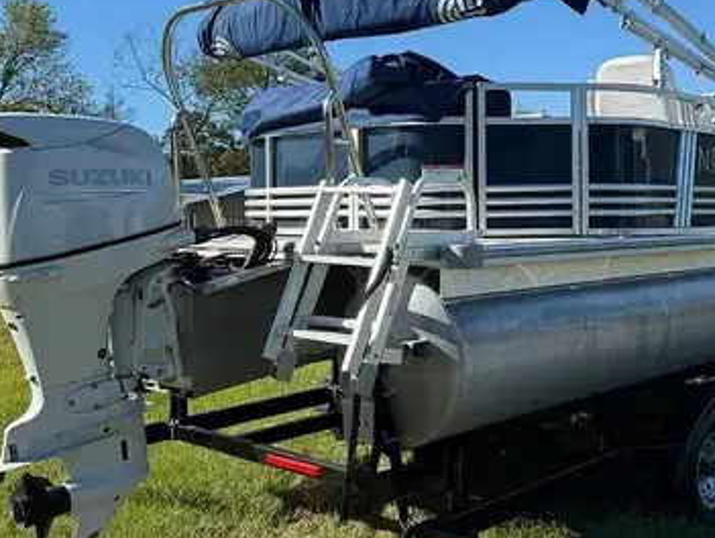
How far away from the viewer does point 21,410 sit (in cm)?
830

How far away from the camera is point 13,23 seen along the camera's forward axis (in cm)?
4043

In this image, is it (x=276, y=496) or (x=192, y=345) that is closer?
(x=192, y=345)

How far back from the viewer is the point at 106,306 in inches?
164

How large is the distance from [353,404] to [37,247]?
1357 millimetres

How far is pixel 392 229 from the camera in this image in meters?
4.05

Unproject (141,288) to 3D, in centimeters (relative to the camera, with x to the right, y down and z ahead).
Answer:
(-89, 7, 429)

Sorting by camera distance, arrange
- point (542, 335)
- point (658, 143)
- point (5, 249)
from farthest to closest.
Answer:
point (658, 143) > point (542, 335) > point (5, 249)

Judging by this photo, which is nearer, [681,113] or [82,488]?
[82,488]

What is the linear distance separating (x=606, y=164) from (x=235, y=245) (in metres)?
2.00

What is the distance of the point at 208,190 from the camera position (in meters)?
5.55

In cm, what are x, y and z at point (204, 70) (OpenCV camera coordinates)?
(-241, -317, 1604)

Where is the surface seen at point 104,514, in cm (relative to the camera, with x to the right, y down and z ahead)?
(-98, 96, 417)

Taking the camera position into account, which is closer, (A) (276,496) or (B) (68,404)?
(B) (68,404)

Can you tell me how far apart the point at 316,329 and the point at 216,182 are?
10.7ft

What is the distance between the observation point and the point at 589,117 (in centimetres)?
510

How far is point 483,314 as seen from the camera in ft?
14.5

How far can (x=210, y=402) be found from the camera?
8.46 meters

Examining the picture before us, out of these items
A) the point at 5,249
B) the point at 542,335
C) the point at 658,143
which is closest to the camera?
the point at 5,249

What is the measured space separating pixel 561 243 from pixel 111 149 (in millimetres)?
2093

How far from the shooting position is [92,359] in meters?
4.15

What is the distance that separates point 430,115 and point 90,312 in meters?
2.00

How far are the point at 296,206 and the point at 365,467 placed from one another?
78.6 inches
